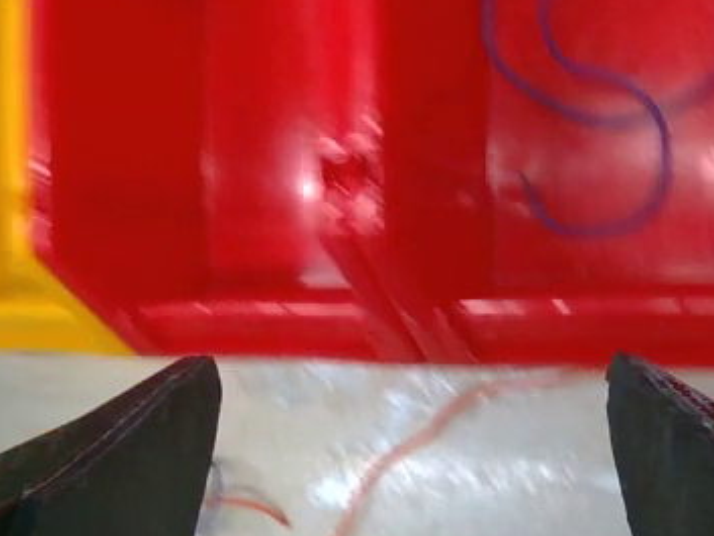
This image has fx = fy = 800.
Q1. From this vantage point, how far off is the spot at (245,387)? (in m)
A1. 0.321 m

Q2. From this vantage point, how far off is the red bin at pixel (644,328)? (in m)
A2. 0.204 m

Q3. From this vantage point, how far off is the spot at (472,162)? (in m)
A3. 0.252 m

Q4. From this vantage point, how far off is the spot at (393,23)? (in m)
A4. 0.208 m

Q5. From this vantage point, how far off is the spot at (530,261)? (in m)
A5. 0.258 m

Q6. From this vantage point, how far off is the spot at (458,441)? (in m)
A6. 0.275 m

